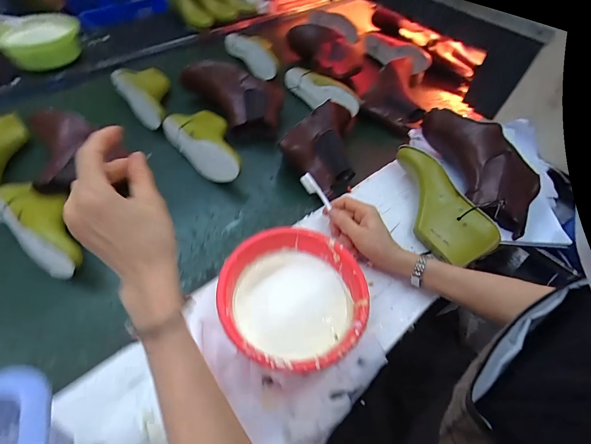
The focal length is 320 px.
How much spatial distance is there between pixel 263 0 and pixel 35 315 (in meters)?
1.094

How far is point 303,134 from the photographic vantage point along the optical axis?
2.112ft

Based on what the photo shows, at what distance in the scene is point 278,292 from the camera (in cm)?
46.0

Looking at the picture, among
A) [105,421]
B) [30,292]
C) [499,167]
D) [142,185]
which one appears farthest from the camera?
[499,167]

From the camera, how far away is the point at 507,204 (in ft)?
1.884

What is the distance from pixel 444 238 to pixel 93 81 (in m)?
0.978

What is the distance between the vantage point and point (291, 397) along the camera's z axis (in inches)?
15.68

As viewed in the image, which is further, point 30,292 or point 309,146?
point 309,146

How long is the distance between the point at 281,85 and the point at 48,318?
0.730 meters

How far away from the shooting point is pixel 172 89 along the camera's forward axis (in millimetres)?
839

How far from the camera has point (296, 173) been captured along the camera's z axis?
646 millimetres

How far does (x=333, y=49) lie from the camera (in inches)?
36.03

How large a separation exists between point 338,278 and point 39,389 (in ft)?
1.133

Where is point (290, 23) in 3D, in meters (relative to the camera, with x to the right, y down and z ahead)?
(-0.020, -0.842, 1.353)

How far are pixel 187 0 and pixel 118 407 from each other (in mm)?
1115

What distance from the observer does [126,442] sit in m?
0.363

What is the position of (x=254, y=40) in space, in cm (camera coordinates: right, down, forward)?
(-12.4, -55.3, 97.0)

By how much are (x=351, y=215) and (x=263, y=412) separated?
0.310m

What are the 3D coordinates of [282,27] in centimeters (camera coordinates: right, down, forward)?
(-5.4, -80.7, 132.3)

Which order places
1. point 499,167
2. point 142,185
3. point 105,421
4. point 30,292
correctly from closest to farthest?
point 142,185 → point 105,421 → point 30,292 → point 499,167

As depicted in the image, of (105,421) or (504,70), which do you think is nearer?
(105,421)

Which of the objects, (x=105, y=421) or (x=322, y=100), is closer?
(x=105, y=421)

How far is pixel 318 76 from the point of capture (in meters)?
0.845
